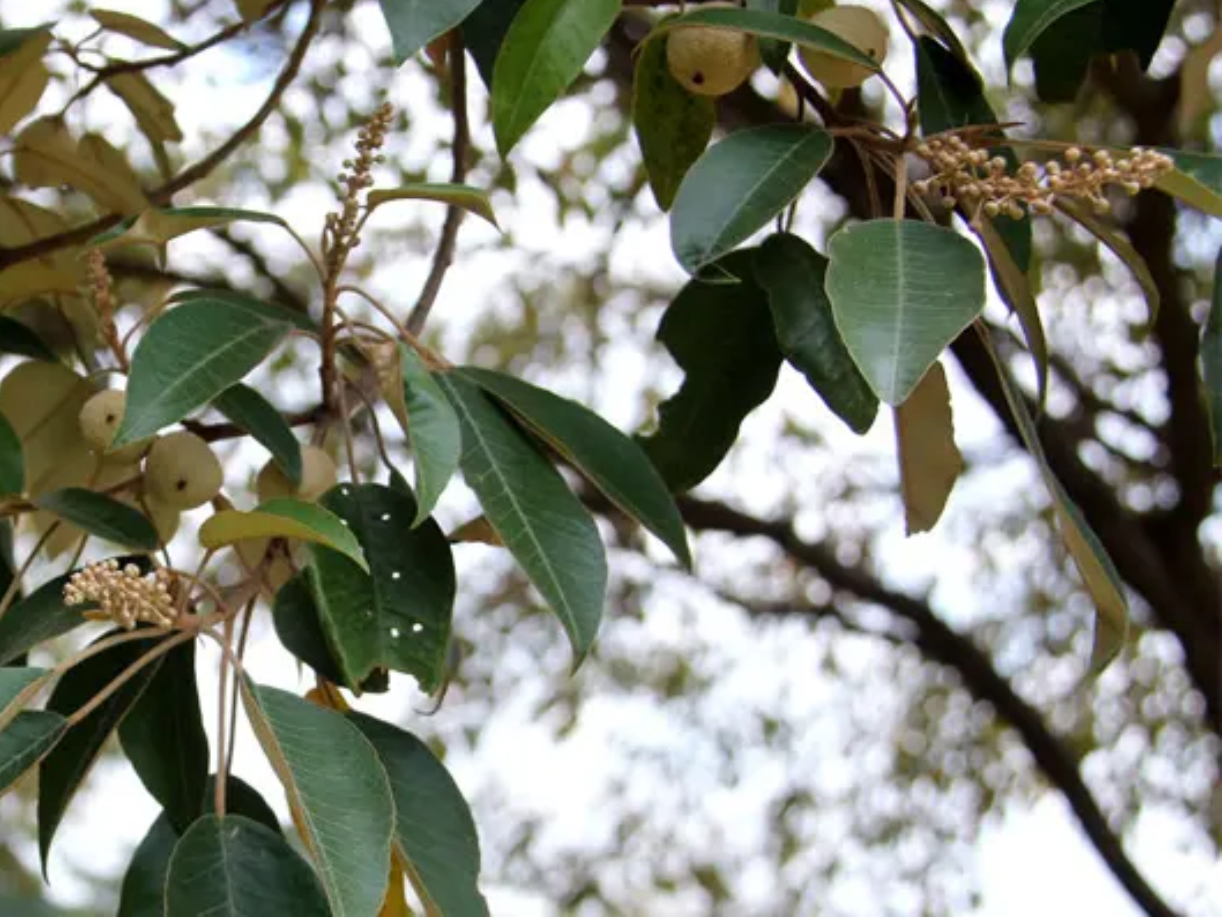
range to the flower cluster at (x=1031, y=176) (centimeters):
76.7
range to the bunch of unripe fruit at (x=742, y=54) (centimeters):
82.7
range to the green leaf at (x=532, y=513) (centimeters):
82.3
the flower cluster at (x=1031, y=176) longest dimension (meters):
0.073
